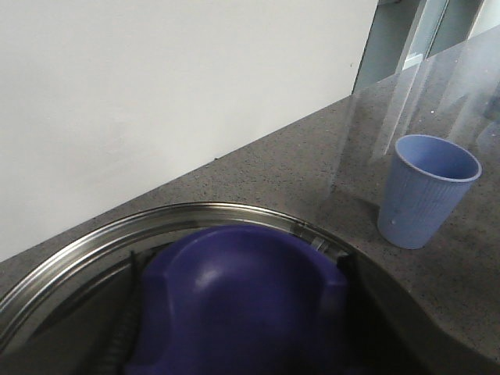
The length of the light blue ribbed cup is about 12.1 centimeters.
The camera is separated from the light blue ribbed cup by 39.3 centimeters.
